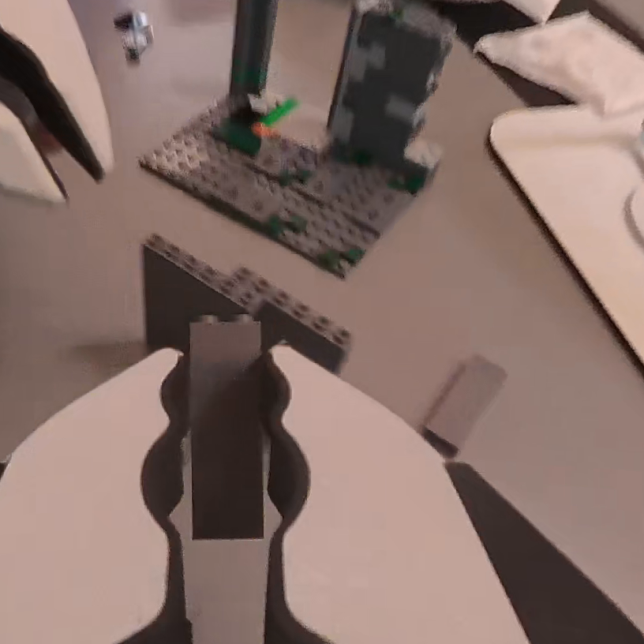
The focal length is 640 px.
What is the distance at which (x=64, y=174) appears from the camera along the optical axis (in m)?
0.325

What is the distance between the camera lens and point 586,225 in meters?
0.365

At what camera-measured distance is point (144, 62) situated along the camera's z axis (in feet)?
1.316

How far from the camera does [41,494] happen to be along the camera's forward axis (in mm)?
81

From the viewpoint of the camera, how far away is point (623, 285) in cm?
34.0

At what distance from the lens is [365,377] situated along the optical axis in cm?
27.9

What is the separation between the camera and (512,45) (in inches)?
18.49

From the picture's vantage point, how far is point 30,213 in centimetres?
30.4

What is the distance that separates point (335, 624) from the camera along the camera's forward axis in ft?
0.225
